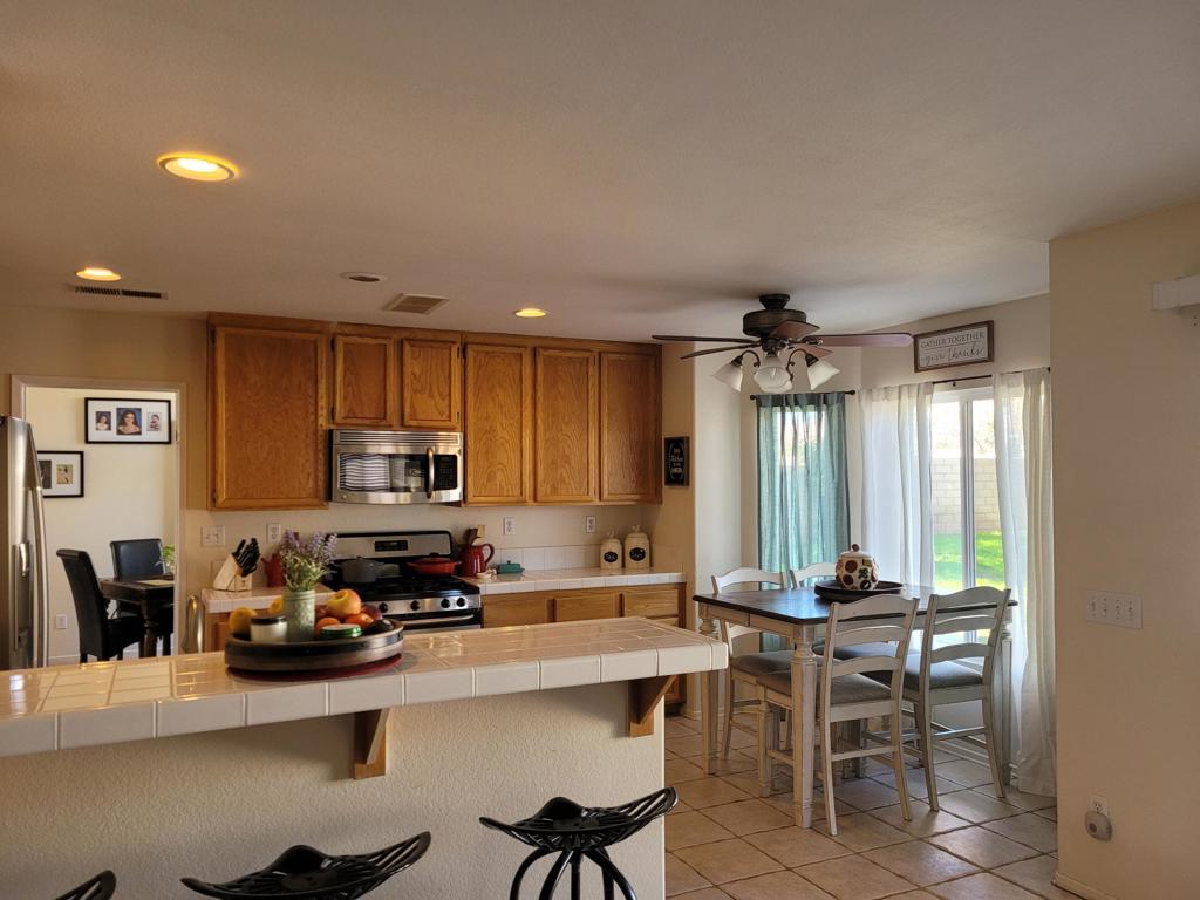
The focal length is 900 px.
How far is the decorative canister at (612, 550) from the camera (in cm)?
623.3
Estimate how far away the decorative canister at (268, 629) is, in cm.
198.2
